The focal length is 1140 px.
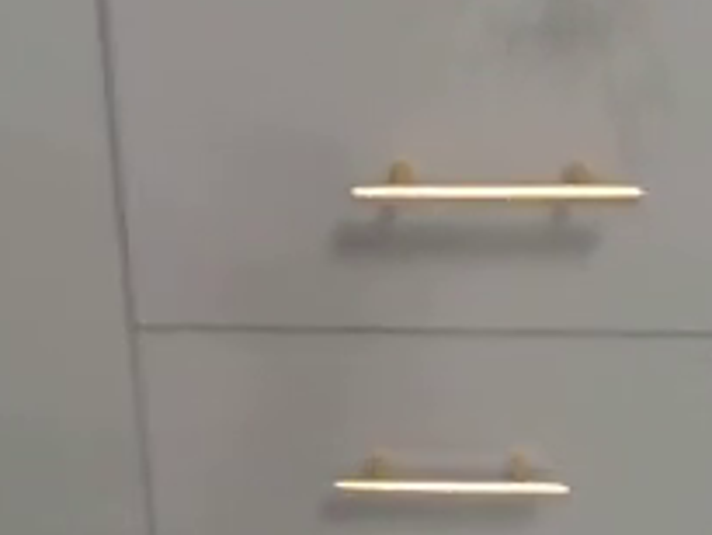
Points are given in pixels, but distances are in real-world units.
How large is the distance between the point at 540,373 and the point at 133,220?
0.261m

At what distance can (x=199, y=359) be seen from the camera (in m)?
0.681

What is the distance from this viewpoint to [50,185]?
0.614 m

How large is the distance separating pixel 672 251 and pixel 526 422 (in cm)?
14.0

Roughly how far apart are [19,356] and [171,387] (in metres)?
0.095

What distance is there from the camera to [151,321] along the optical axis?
66.5 cm

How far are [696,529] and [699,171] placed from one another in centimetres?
27.9

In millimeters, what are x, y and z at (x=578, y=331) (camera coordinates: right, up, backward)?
(128, -40, -682)

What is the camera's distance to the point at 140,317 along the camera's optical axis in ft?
2.174

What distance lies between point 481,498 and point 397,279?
0.601 ft

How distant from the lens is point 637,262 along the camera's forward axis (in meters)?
0.659

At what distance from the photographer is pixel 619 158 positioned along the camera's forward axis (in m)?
0.623

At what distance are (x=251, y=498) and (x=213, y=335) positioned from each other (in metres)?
0.138

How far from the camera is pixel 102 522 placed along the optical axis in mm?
756

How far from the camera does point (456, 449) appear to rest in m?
0.730

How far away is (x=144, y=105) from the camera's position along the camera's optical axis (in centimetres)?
59.1

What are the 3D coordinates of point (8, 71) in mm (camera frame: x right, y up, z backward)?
(-178, 100, -577)

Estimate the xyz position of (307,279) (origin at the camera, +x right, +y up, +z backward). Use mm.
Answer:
(-29, -8, -652)
